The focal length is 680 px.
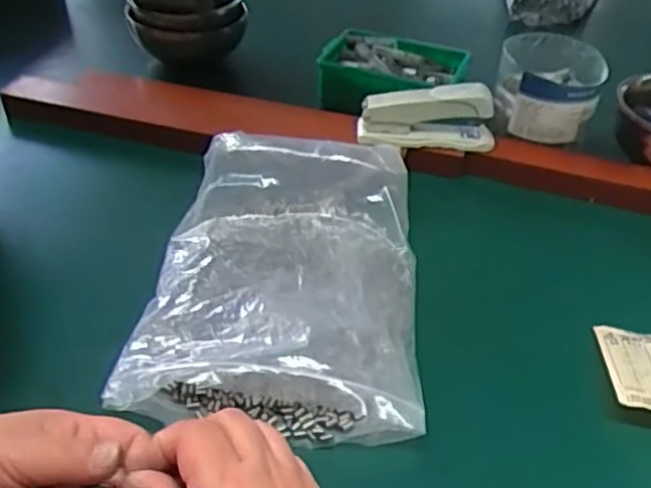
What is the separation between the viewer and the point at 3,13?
34.41 inches

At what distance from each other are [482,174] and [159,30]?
1.267 feet

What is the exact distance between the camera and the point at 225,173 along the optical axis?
1.754 ft

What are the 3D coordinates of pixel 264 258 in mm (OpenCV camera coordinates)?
(-47, 11, 523)

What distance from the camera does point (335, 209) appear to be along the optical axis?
553 mm

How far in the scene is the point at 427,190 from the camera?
62.7cm

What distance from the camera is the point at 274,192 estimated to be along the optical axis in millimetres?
546

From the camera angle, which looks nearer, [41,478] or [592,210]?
[41,478]

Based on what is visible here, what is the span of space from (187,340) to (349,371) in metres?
0.110

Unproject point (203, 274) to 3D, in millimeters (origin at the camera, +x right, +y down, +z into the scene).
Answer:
(-88, 22, 490)

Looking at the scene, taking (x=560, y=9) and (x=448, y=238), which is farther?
(x=560, y=9)

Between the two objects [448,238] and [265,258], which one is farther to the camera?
[448,238]

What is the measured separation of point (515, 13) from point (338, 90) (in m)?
0.364

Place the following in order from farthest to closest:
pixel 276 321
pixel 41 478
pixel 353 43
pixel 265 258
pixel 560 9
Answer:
pixel 560 9 > pixel 353 43 > pixel 265 258 > pixel 276 321 > pixel 41 478

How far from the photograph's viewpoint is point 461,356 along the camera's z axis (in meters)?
0.465

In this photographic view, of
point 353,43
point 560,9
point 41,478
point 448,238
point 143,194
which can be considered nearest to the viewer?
point 41,478

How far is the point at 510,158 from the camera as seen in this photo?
0.639m

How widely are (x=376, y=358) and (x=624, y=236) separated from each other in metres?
0.280

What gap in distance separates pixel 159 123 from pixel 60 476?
0.431m

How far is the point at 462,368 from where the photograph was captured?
45.7cm

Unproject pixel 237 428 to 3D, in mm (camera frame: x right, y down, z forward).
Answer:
(-41, 87, 320)

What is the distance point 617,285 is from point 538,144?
17.8cm

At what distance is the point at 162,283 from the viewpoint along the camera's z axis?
1.591 ft
